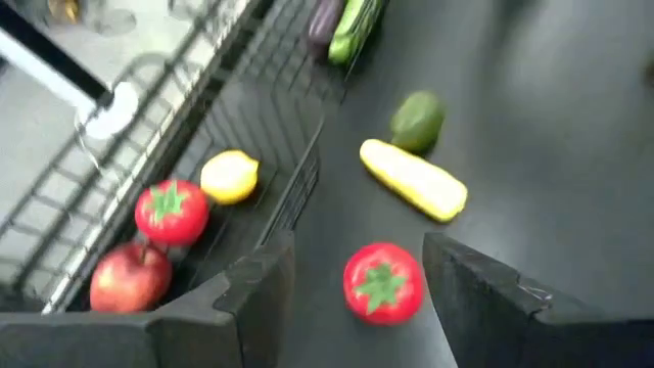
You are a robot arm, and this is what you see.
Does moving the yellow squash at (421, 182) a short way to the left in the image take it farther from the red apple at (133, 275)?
no

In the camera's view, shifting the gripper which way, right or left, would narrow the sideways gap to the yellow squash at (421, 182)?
right

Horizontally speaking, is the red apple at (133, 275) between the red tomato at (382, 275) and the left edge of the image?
yes

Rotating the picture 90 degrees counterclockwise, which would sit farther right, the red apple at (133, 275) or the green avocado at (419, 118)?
the red apple

